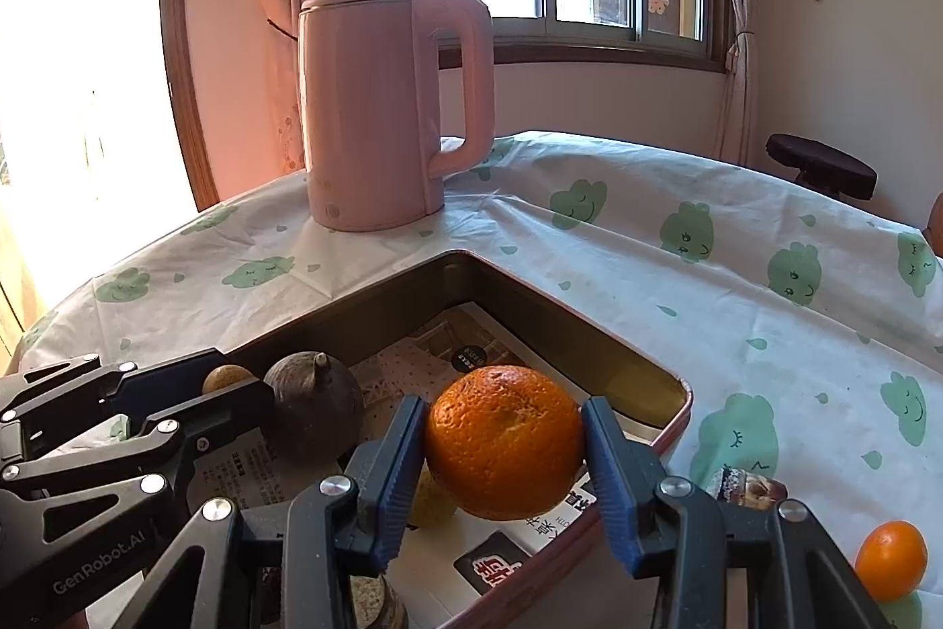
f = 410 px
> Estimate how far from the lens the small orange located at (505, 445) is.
It's roughly 97 mm from the lens.
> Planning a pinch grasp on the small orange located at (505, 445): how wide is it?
About 42 mm, judging by the image.
